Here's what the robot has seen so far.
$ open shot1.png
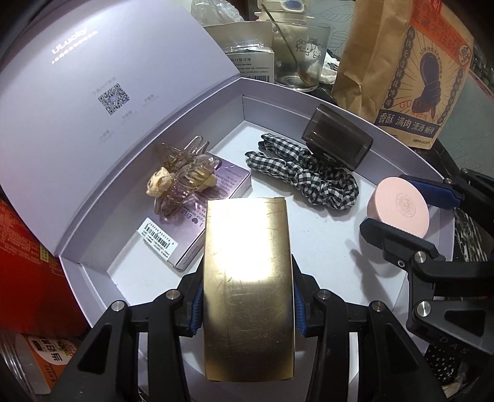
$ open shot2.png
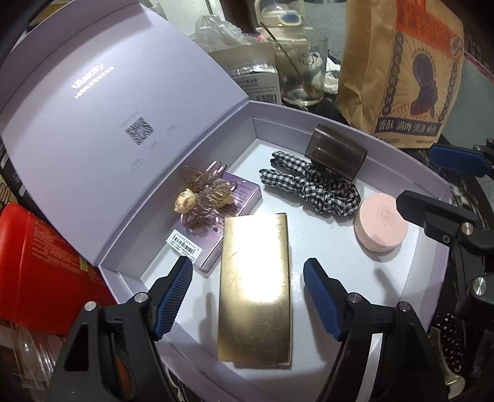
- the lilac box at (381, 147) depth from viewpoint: 12.7 centimetres
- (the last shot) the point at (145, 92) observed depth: 12.6 centimetres
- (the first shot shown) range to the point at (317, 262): 12.5 centimetres
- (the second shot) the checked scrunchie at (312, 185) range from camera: 14.9 centimetres
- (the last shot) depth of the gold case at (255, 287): 10.8 centimetres
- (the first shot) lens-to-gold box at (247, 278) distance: 8.6 centimetres
